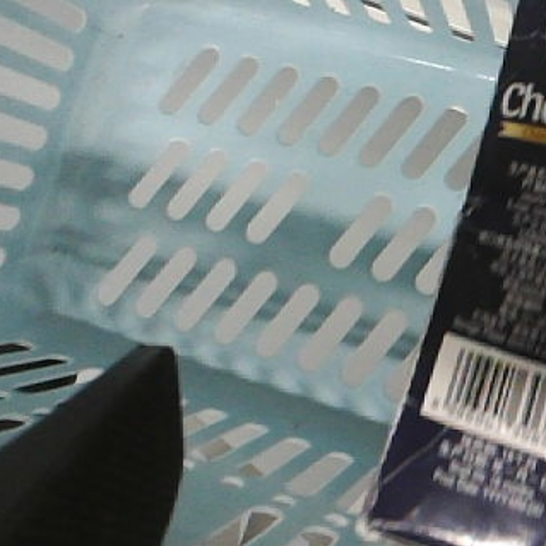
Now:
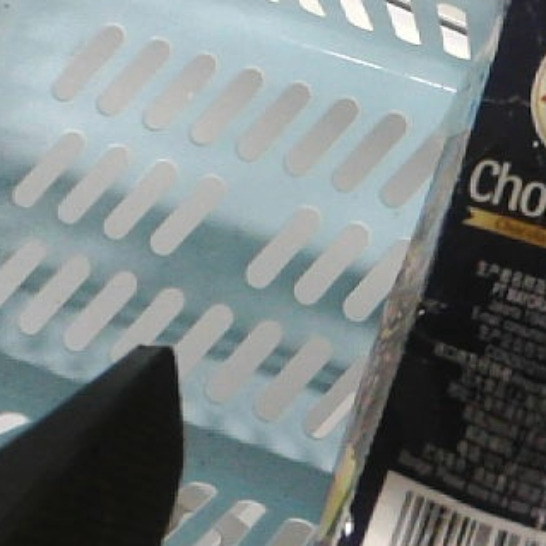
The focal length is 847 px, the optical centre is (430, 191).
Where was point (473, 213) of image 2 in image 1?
[505, 126]
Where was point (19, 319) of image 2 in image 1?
[136, 304]
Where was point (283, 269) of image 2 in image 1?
[361, 250]
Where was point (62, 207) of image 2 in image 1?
[171, 206]
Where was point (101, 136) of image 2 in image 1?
[202, 142]
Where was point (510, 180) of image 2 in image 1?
[534, 97]
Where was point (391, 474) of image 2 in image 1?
[447, 335]
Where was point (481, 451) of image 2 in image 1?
[518, 311]
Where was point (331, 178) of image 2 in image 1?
[401, 169]
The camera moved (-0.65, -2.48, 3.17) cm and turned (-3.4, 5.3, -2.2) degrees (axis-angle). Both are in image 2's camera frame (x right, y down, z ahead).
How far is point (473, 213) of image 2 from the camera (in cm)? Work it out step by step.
Match in image 1: (505, 126)
Lens distortion: small
Without the rotation = (505, 126) rotated by (3.4, -5.3, 2.2) degrees = (430, 77)
Parallax in y = 77 - 213 = -136 px
Pixels from centre = 77 - 191 = -114 px
Depth = (focal length × move down - pixels from centre × move ahead) / parallax = (847 × (-2.48) - (-114) × 3.17) / (-136) = (-2100.56 - (-361.38)) / (-136) = -1739.18 / (-136) = 12.8 cm
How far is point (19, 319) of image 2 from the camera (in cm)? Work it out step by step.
Match in image 1: (136, 304)
Lens distortion: small
Without the rotation = (136, 304) rotated by (3.4, -5.3, 2.2) degrees = (44, 243)
Parallax in y = 243 - 319 = -76 px
Pixels from centre = 243 - 191 = 52 px
Depth = (focal length × move down - pixels from centre × move ahead) / parallax = (847 × (-2.48) - 52 × 3.17) / (-76) = (-2100.56 - 164.84) / (-76) = -2265.4 / (-76) = 29.8 cm
